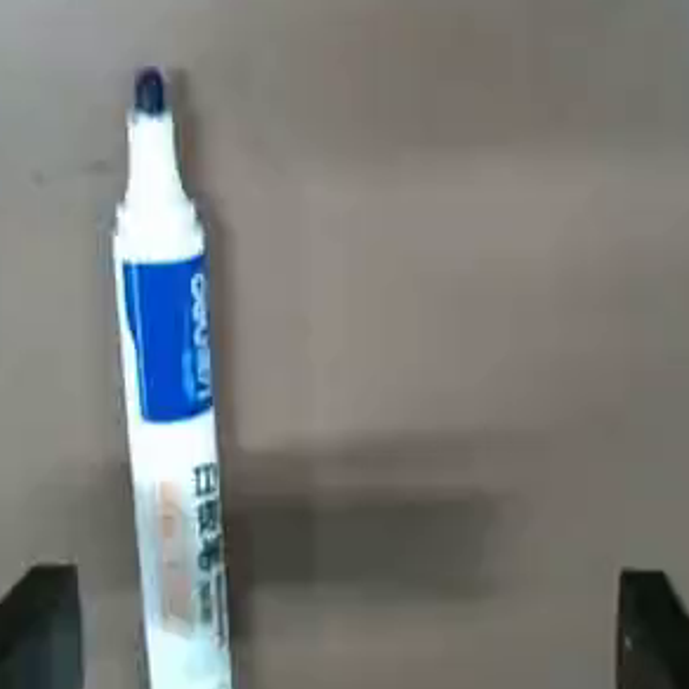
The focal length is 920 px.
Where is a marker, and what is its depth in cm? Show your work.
Pixel: (159, 237)
Opposite edges: (129, 436), (216, 429)
Span in the image = √((216 − 129)² + (436 − 429)²) = 87 px
Physical span ≈ 1.5 cm
Distance from the camera = focal length × physical span / span in the image = 920 × 1.5 / 87 = 15.9 cm
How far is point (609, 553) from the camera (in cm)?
18.0
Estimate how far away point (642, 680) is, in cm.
12.1
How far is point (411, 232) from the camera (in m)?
0.162
